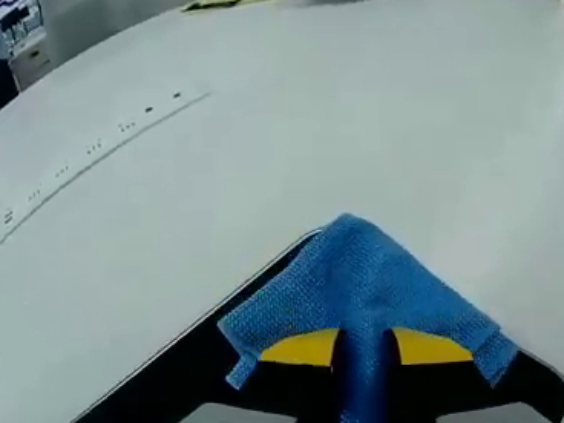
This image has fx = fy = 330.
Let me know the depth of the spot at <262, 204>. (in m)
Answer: 0.20 metres, roughly.
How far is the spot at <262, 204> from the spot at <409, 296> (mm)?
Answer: Approximately 109 millimetres.
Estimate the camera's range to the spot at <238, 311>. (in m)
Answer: Approximately 0.12 metres.
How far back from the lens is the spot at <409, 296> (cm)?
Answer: Maybe 12 centimetres.
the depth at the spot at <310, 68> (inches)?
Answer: Somewhere near 12 inches.
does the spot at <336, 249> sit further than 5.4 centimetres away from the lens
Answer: yes
